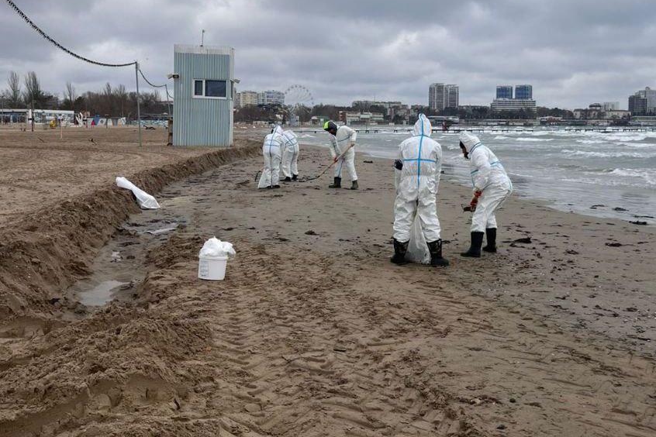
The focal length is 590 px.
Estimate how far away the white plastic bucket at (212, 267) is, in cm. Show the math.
Endpoints: (198, 268), (226, 268)
Actual span ≈ 32.8 cm
Apparent span = 226 - 198 = 28 px
Depth = focal length · actual span / apparent span = 590 · 32.8 / 28 = 691.1 cm
